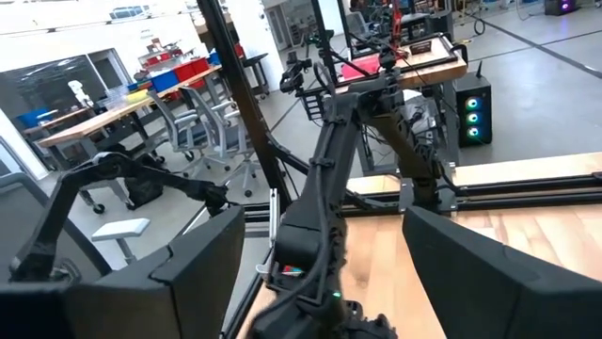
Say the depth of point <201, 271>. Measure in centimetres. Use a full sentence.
The depth of point <201, 271> is 7.1 cm.
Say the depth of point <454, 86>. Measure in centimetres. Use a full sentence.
The depth of point <454, 86> is 238.8 cm.
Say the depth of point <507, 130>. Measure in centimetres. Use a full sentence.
The depth of point <507, 130> is 246.5 cm.
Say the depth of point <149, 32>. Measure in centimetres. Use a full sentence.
The depth of point <149, 32> is 526.7 cm.
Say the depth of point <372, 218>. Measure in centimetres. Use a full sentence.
The depth of point <372, 218> is 75.3 cm.
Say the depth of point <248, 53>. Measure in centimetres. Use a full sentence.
The depth of point <248, 53> is 563.8 cm.
